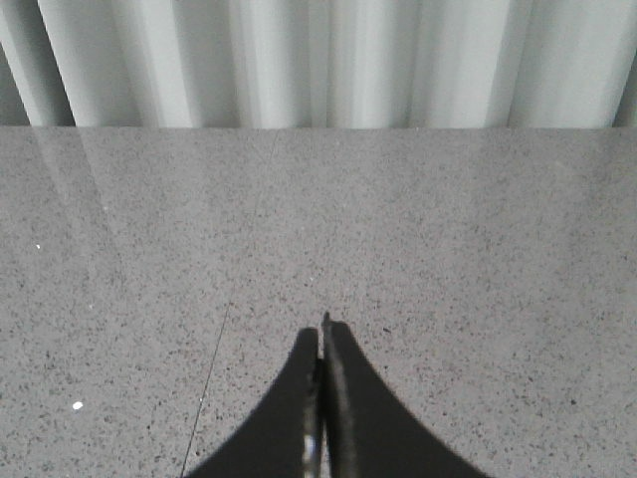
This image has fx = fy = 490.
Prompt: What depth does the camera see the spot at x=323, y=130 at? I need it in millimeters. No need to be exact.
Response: 656 mm

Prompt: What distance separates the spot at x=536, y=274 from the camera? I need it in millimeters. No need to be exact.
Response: 415 mm

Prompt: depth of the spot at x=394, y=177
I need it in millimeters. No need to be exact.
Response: 552 mm

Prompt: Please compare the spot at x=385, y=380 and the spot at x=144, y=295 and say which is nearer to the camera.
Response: the spot at x=385, y=380

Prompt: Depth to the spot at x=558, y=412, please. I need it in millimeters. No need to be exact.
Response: 308 mm

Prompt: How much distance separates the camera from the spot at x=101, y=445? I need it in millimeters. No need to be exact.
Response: 295 mm

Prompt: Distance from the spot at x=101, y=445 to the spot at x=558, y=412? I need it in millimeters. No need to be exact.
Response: 280 mm

